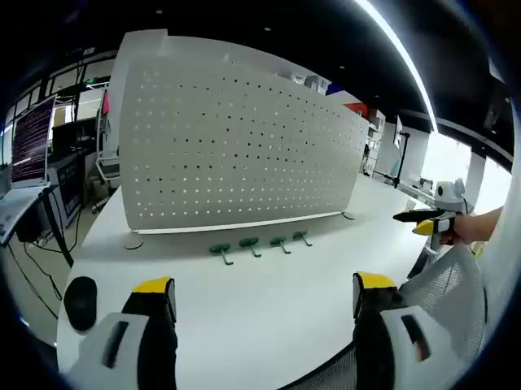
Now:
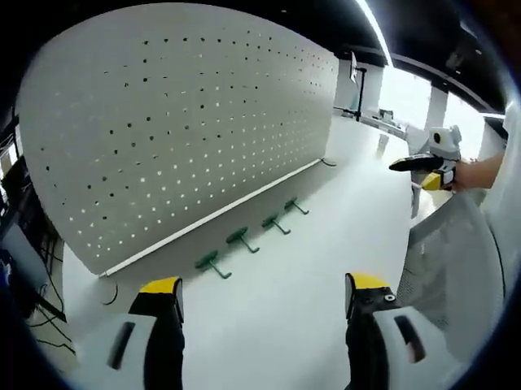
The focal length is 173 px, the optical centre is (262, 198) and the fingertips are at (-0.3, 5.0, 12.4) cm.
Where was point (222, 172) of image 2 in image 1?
[253, 195]
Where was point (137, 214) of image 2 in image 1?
[184, 200]
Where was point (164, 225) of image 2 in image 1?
[199, 217]
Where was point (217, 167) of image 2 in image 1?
[250, 190]
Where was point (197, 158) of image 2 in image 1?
[237, 179]
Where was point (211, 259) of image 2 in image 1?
[223, 249]
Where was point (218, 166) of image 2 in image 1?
[251, 190]
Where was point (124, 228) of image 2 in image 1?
[170, 205]
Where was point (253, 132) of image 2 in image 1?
[283, 173]
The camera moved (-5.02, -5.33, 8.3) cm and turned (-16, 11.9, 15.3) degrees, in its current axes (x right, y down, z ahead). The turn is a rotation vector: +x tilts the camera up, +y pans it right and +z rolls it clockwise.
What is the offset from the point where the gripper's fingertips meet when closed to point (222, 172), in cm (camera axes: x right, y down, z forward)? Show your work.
Match in image 1: (253, 195)
Lens distortion: too large to triangulate
Depth ≈ 29.3 cm
Right of the camera ≈ -7.0 cm
Down from the camera ≈ -4.6 cm
Offset = (right, down, depth) − fingertips = (-7.0, -4.6, 29.3) − (-0.3, 5.0, 12.4) = (-6.7, -9.6, 16.9) cm
Is that point where the fingertips would close? no
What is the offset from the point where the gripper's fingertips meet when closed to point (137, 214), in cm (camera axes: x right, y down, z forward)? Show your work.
Match in image 1: (184, 200)
Lens distortion: large, but it mostly cancels out here
With the camera's turn undone = (184, 200) rotated by (16, -11.9, -15.3) degrees = (131, 178)
Shift in y = 178 − 214 = -36 px
Pixels from centre = 178 − 198 = -20 px
Depth = (focal length × move down − pixels from centre × move ahead) ÷ shift = (173 × (-5.33) − (-20) × 8.3) ÷ (-36) = (-922.09 − (-166)) ÷ (-36) = -756.09 ÷ (-36) = 21.0 cm
Right of the camera ≈ -18.9 cm
Down from the camera ≈ 2.3 cm
Offset = (right, down, depth) − fingertips = (-18.9, 2.3, 21.0) − (-0.3, 5.0, 12.4) = (-18.6, -2.7, 8.6) cm
Is that point where the fingertips would close? no
